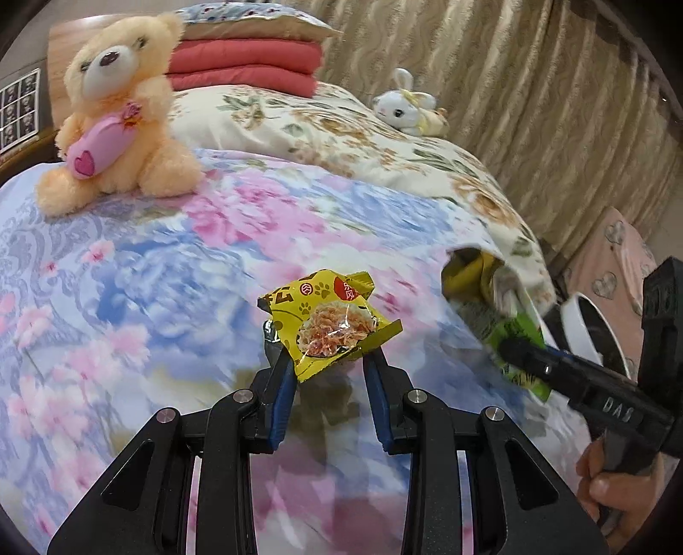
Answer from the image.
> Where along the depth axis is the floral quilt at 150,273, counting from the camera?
155 mm.
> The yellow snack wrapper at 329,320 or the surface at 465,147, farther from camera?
The surface at 465,147.
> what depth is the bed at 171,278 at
158 mm.
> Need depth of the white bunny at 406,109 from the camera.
616 mm.
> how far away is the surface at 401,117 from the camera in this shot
629 mm.
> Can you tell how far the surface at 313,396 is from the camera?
131 mm.
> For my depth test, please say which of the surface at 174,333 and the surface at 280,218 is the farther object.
The surface at 280,218.
